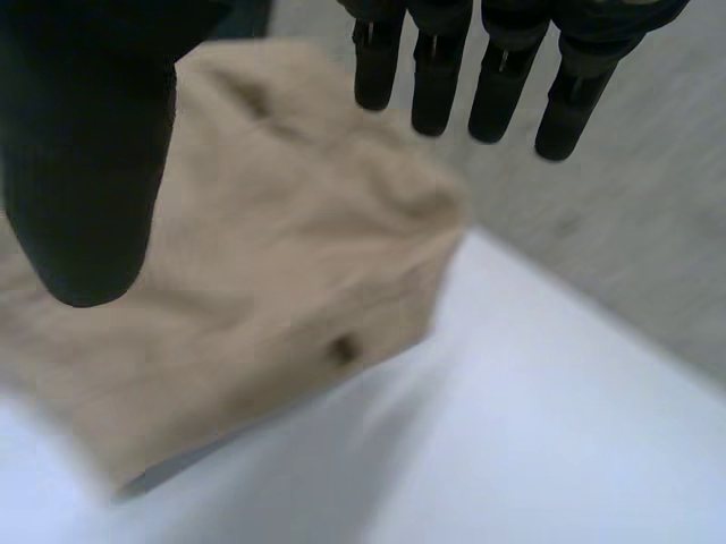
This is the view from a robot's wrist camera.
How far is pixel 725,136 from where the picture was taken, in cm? 45.0 cm.
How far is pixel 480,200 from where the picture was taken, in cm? 61.2 cm.
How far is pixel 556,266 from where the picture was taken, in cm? 58.4 cm.
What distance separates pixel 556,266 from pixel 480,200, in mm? 133 mm.
